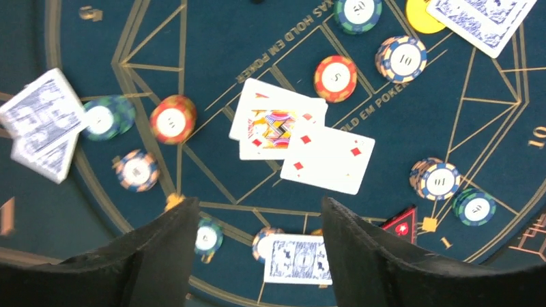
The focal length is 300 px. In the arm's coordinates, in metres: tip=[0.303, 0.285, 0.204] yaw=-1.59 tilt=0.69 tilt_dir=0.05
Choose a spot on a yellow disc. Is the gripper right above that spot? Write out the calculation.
Yellow disc: at (420, 16)
Going straight down, the gripper lands at: (268, 170)
Error right in the image ≈ 0.146 m
Error up in the image ≈ 0.152 m
Image right, in the arm's axes = (cos(yaw), sin(yaw)) = (cos(-1.59), sin(-1.59)) = (-0.019, -1.000)
Image up, in the arm's axes = (-sin(yaw), cos(yaw)) = (1.000, -0.019)
Move = error right * image right + error up * image up = 0.146 * (-0.019, -1.000) + 0.152 * (1.000, -0.019) = (0.149, -0.149) m
Goal = tip + move = (0.303, 0.285) + (0.149, -0.149) = (0.452, 0.136) m
Length of the move = sqrt(0.149^2 + (-0.149)^2) = 0.211 m
Lined up (within 0.02 m)? 0.211 >= 0.02, so no
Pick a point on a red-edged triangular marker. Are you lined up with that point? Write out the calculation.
Red-edged triangular marker: at (402, 225)
Going straight down, the gripper lands at: (268, 170)
Error right in the image ≈ 0.150 m
Error up in the image ≈ -0.062 m
Image right, in the arm's axes = (cos(yaw), sin(yaw)) = (cos(-1.59), sin(-1.59)) = (-0.019, -1.000)
Image up, in the arm's axes = (-sin(yaw), cos(yaw)) = (1.000, -0.019)
Move = error right * image right + error up * image up = 0.150 * (-0.019, -1.000) + (-0.062) * (1.000, -0.019) = (-0.065, -0.149) m
Goal = tip + move = (0.303, 0.285) + (-0.065, -0.149) = (0.238, 0.136) m
Length of the move = sqrt((-0.065)^2 + (-0.149)^2) = 0.163 m
Lined up (within 0.02 m)? 0.163 >= 0.02, so no
